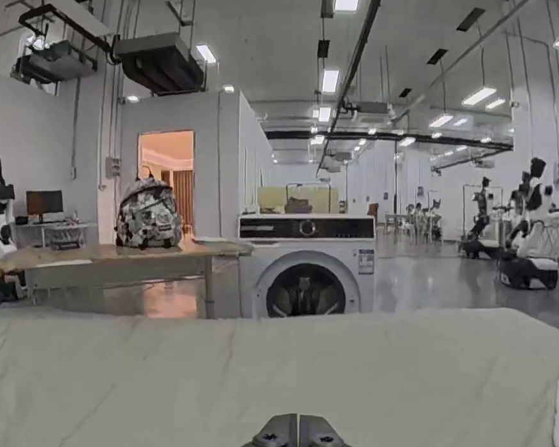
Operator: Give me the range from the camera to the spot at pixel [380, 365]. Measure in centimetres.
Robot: 64.6 centimetres
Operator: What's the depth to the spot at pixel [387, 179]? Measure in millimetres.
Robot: 7367 millimetres
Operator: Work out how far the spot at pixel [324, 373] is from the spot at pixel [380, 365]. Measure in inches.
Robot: 4.5 inches
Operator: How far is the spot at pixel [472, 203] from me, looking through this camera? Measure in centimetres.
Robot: 679.9 centimetres
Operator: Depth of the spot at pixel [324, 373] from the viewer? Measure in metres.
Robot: 0.630 metres
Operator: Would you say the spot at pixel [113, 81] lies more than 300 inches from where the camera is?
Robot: no
